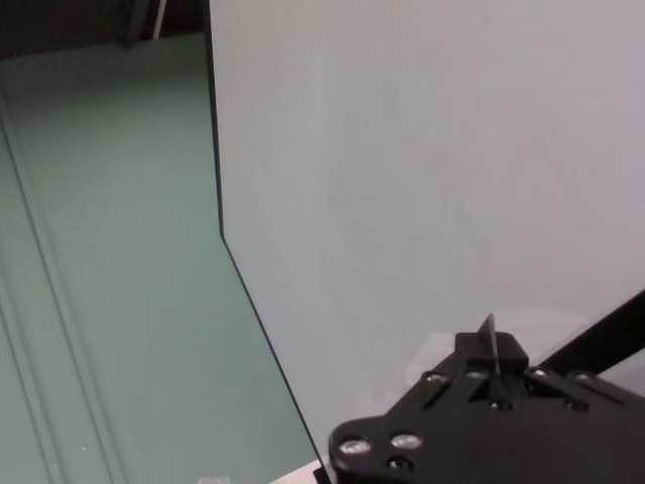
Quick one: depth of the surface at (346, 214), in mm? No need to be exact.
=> 417 mm
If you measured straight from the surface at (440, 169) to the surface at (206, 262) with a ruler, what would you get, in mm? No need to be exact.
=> 1400 mm
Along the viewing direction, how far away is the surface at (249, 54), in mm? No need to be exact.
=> 512 mm
